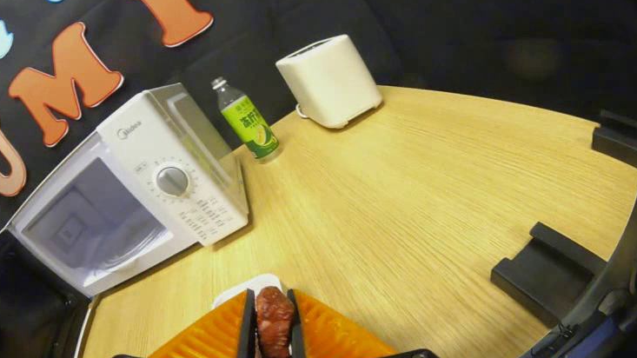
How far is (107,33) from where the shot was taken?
495 mm

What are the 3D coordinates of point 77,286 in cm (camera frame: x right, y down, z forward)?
(-46.4, 25.8, 35.5)

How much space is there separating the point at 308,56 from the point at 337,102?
0.105 metres

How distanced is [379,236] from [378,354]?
7.52 inches

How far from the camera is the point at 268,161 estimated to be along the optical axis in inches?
22.68

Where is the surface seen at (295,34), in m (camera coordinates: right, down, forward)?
(-0.050, -0.476, 0.704)

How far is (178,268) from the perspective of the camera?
0.389 meters

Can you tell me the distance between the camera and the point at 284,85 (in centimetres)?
76.3

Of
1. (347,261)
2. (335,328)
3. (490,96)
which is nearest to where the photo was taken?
(335,328)

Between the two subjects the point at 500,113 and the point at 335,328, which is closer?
the point at 335,328

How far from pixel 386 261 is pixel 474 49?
71.9cm

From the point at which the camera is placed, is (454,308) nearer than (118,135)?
Yes

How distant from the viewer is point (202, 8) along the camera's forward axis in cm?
57.9

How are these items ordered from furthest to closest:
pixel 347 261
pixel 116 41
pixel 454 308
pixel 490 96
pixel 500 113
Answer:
1. pixel 490 96
2. pixel 116 41
3. pixel 500 113
4. pixel 347 261
5. pixel 454 308

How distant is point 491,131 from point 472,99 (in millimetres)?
102

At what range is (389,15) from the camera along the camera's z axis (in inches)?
26.72

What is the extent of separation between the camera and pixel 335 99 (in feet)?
1.543

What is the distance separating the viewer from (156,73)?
612 mm

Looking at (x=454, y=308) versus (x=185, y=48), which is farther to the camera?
(x=185, y=48)

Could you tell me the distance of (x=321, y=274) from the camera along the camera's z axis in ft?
0.872

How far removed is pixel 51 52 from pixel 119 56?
25.0 cm

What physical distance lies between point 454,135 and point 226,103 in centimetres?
41.7

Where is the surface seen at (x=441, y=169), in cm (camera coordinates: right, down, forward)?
(14.4, -1.1, 30.0)
